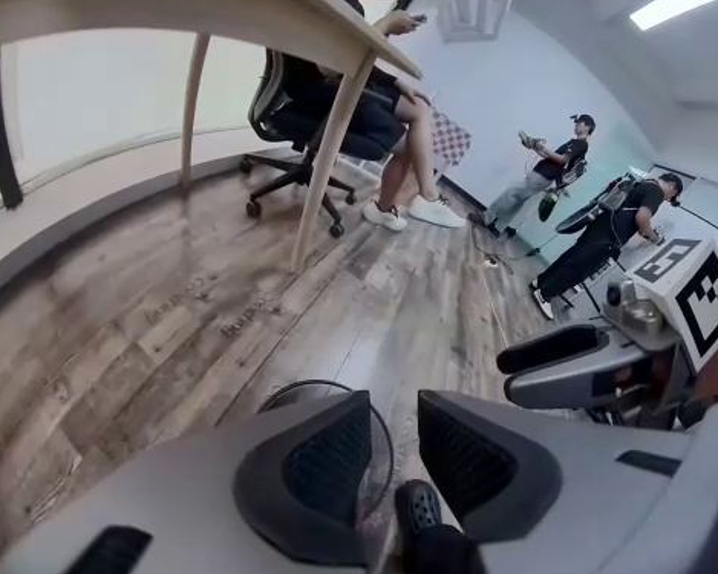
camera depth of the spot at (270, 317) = 27.9 in
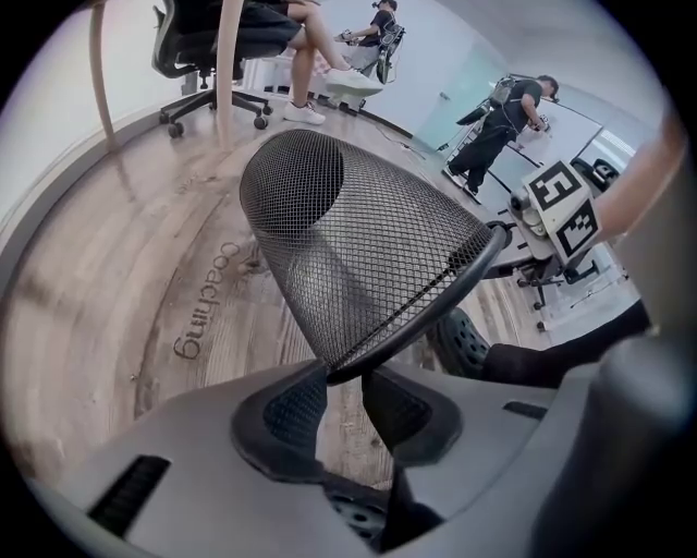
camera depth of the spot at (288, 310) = 9.8 in
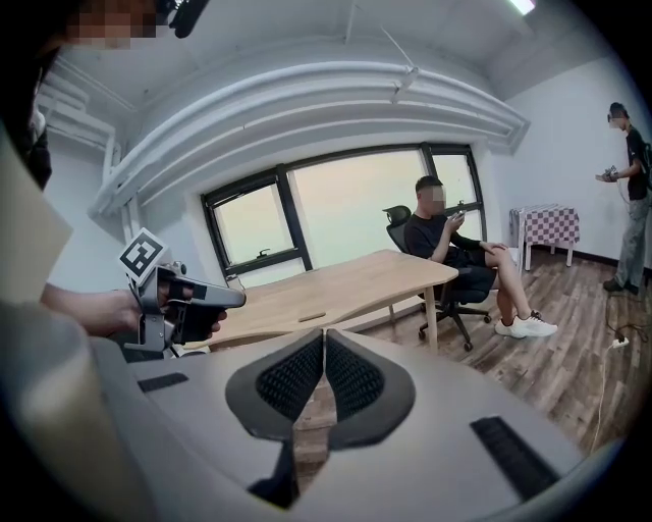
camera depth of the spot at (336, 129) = 42.5 in
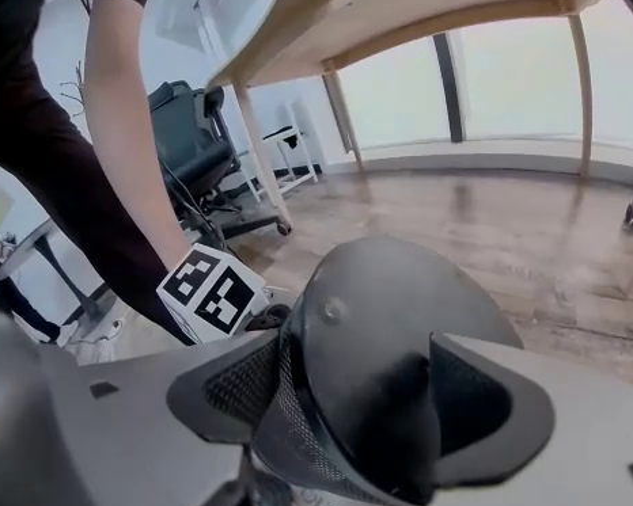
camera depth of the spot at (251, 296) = 8.5 in
